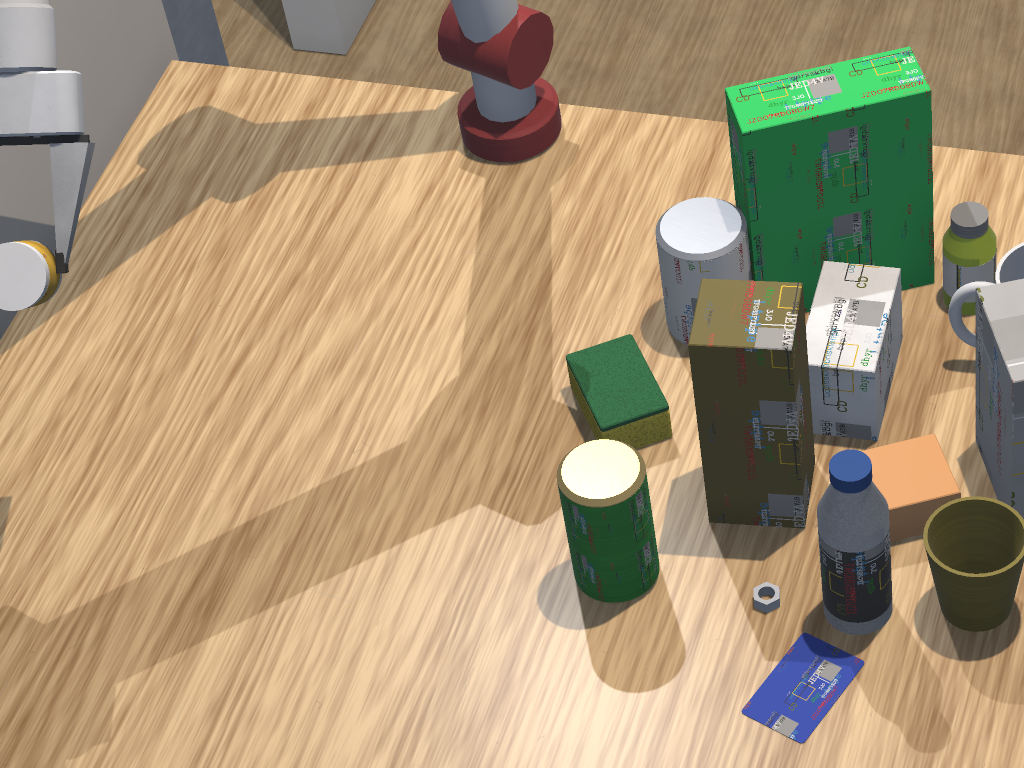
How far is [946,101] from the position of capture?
11.093 feet

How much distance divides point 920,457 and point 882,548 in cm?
14.2

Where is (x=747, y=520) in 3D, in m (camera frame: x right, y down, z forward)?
(0.182, 0.106, 1.961)

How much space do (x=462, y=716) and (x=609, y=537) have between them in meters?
0.172

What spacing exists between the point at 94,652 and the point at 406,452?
0.300m

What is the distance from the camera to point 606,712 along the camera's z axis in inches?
73.31

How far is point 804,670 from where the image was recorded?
1.863 meters

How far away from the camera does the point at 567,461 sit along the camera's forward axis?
1872 millimetres

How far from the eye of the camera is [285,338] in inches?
85.62

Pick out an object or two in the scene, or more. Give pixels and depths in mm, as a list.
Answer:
- box [836, 169]: 2004 mm

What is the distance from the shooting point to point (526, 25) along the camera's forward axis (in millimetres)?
2202

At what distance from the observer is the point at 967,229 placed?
79.75 inches

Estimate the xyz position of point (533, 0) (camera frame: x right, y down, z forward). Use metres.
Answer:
(0.031, -0.552, 3.647)

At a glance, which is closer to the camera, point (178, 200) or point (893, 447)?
point (893, 447)

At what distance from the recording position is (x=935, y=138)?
10.940 feet

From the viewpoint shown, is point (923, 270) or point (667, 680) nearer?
point (667, 680)

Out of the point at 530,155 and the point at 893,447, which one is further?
the point at 530,155

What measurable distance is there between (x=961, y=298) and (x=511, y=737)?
500 millimetres
